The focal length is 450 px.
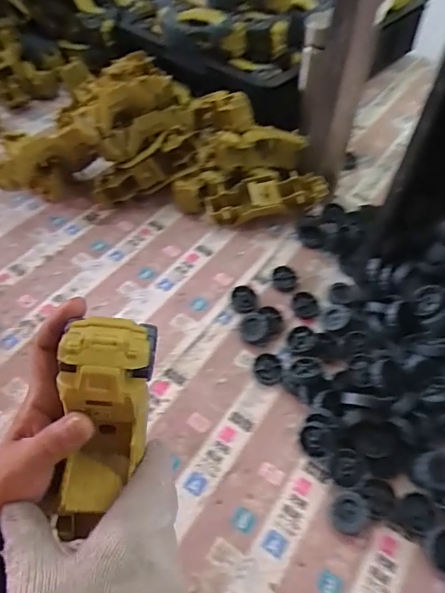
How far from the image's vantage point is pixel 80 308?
31.1 centimetres

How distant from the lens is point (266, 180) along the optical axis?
68.6 centimetres

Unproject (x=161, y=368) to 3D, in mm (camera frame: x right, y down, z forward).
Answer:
(-74, 87, 549)

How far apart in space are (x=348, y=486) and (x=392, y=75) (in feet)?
3.14

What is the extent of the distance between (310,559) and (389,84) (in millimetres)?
970

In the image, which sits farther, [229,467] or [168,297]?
[168,297]

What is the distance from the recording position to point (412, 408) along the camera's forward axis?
0.49m

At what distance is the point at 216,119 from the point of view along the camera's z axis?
0.73 m

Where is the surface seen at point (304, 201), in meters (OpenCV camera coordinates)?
(0.123, -0.142, 0.679)

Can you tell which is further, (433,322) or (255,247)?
(255,247)

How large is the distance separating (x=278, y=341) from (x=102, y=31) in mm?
821

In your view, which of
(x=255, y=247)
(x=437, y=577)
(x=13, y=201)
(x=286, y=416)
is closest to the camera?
(x=437, y=577)

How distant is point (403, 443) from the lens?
0.49 m

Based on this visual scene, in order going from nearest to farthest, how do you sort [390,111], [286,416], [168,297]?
[286,416]
[168,297]
[390,111]

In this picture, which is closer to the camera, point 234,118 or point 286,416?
point 286,416

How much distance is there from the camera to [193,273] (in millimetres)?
649

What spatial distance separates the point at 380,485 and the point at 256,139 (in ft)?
1.69

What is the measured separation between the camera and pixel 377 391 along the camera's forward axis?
0.51 meters

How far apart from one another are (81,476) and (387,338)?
1.283 feet

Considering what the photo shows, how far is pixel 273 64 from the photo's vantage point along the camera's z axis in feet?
2.73

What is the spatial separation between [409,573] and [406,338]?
0.25 m

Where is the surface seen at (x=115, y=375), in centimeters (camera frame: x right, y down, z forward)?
(-6.5, 4.8, 27.5)

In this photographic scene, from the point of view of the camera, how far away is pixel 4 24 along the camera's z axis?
1.00 meters
